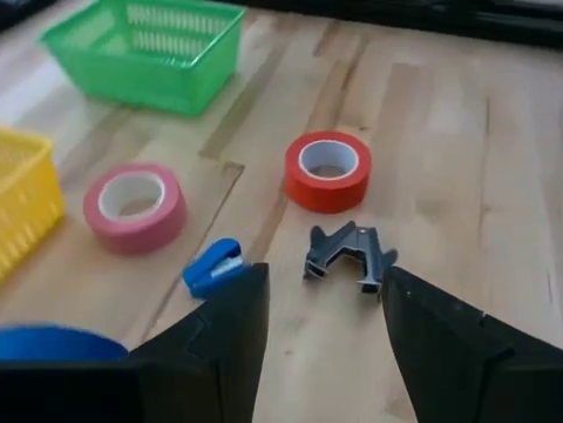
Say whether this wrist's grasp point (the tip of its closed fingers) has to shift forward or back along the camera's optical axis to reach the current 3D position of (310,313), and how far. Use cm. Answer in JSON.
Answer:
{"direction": "forward", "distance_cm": 10.9}

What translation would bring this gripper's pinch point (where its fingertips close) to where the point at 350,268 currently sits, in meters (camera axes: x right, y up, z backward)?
(0.030, -0.016, -0.127)

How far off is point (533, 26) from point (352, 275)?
0.38 metres

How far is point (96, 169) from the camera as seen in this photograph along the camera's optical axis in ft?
0.99

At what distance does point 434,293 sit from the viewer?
0.08 m

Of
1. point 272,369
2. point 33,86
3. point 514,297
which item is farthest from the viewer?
point 33,86

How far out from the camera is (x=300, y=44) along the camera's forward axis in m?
0.43

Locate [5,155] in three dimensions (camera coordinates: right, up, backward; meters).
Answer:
(-0.182, 0.037, -0.254)

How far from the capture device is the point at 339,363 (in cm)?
19.9

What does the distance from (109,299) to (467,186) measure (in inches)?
10.15

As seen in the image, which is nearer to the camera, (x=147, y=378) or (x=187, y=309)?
(x=147, y=378)

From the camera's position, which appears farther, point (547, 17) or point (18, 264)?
point (547, 17)

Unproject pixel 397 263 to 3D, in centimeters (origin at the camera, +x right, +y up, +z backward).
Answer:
(7.3, -3.3, -23.8)

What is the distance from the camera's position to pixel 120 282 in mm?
234

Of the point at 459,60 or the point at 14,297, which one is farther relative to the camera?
the point at 459,60

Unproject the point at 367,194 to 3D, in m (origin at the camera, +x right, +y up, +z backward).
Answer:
(0.063, 0.012, -0.277)

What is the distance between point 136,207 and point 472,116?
0.29 m

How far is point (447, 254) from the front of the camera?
24.1 centimetres

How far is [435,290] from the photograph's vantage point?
8.6 centimetres

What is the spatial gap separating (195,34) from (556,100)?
356 millimetres

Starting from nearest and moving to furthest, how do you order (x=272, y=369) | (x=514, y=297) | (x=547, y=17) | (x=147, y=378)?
1. (x=147, y=378)
2. (x=272, y=369)
3. (x=514, y=297)
4. (x=547, y=17)

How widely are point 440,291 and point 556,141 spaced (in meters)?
0.31

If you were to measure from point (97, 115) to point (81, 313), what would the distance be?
0.20 meters

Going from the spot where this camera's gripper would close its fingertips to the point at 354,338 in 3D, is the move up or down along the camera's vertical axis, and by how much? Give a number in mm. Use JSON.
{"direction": "down", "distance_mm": 50}

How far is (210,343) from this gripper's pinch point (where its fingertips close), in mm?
52

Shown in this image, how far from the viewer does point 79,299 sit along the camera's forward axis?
227 mm

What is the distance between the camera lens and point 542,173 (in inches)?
11.30
